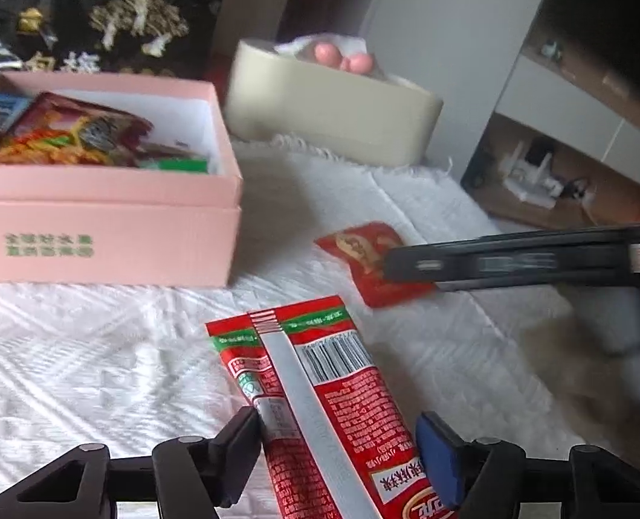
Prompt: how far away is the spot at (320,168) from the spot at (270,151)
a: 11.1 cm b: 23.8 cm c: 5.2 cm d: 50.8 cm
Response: c

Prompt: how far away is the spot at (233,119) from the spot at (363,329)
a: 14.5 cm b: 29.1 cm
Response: b

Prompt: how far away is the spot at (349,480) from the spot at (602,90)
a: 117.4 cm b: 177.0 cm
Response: b

